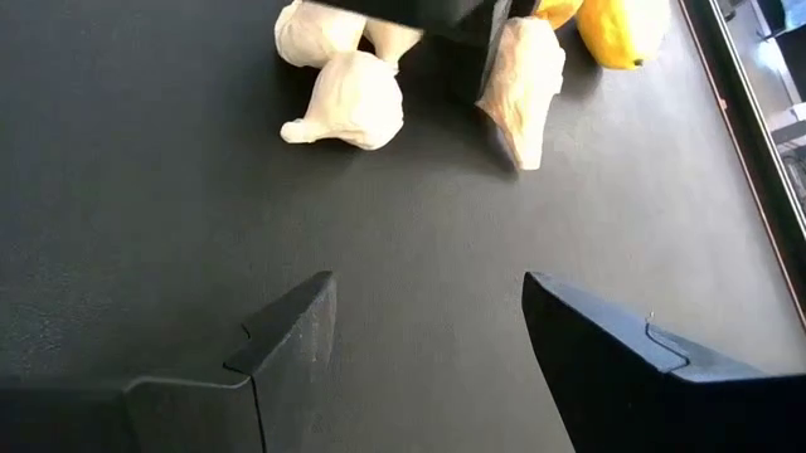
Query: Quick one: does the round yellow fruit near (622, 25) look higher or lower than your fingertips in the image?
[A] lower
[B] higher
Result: [B] higher
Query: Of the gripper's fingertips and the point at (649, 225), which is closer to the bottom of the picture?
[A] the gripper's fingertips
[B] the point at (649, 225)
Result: [A] the gripper's fingertips
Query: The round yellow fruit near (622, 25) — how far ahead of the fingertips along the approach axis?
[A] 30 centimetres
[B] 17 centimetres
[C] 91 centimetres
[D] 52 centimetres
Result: [B] 17 centimetres
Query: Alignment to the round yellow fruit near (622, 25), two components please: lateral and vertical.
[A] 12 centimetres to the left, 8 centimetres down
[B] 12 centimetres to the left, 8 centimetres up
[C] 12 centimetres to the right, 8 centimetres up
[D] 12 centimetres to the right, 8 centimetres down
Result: [C] 12 centimetres to the right, 8 centimetres up
